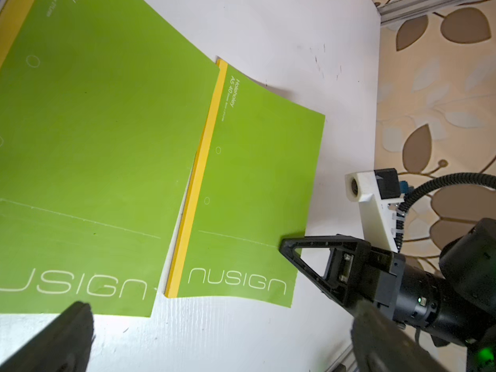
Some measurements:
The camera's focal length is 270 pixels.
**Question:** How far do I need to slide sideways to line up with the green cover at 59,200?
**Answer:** left: 0.103 m

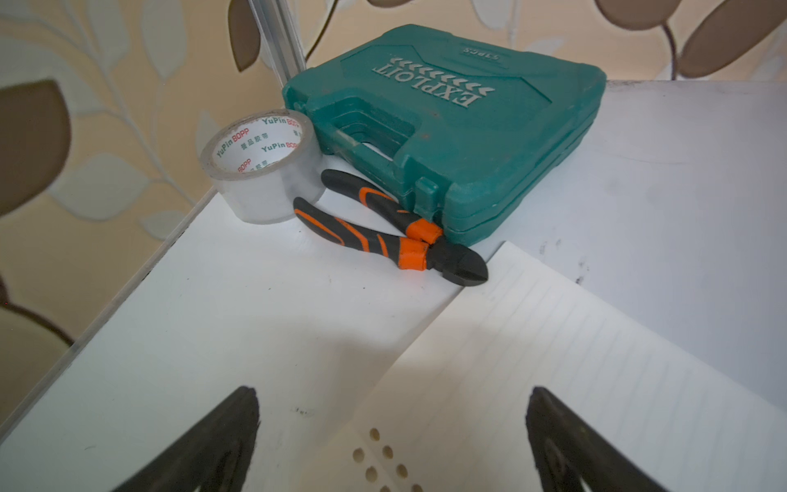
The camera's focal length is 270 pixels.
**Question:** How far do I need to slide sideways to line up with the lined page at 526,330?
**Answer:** right: 0.079 m

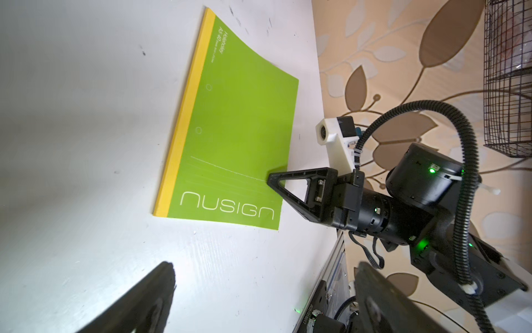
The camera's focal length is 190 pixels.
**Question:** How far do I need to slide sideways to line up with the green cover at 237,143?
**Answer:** left: 0.036 m

